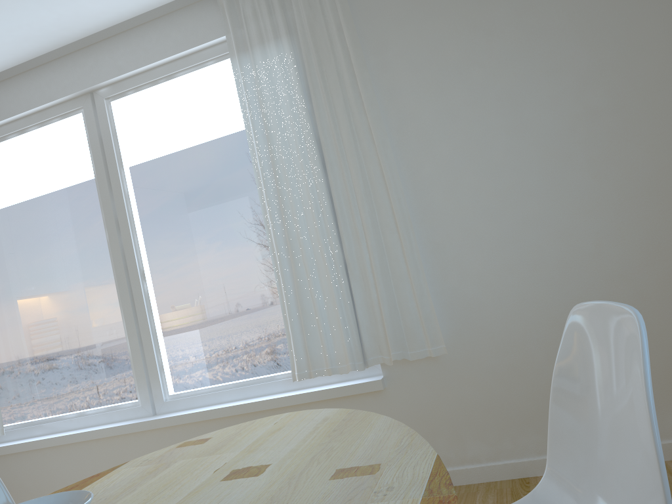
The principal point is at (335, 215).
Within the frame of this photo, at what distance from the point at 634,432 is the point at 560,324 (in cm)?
157

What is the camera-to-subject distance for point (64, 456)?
3362 mm

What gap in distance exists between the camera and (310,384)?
118 inches

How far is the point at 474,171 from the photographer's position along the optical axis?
8.94 feet

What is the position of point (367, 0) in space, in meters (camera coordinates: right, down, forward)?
(0.16, -1.07, 2.90)

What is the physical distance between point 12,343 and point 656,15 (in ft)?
12.9

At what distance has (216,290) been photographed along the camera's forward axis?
3208 mm

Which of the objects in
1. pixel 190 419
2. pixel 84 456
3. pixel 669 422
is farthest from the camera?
pixel 84 456

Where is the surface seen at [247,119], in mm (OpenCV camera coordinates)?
(-465, -503, 3059)

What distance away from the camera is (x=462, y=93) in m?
2.75

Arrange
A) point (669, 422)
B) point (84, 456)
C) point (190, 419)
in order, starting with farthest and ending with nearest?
point (84, 456)
point (190, 419)
point (669, 422)

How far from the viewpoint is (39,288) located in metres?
3.56

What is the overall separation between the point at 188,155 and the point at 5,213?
4.39ft

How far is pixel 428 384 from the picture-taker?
276 cm

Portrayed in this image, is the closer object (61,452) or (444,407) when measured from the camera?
(444,407)

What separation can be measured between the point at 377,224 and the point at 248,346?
1.01m

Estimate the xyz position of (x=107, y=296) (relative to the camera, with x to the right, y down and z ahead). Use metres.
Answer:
(-1.35, 0.48, 3.42)

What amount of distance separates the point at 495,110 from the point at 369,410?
1.56 metres

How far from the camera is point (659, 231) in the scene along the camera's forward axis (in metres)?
2.49

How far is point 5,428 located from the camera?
3591 mm

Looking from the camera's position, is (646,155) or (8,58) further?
(8,58)

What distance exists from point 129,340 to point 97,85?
1490 millimetres
